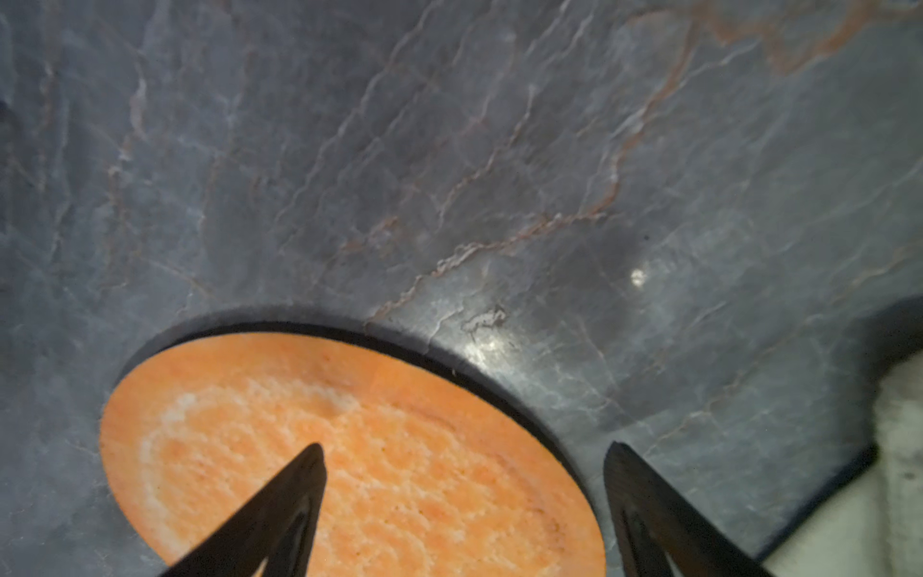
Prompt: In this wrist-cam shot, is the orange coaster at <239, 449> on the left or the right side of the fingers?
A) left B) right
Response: A)

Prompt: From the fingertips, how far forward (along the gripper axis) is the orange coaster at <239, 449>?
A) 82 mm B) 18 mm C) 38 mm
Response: B)

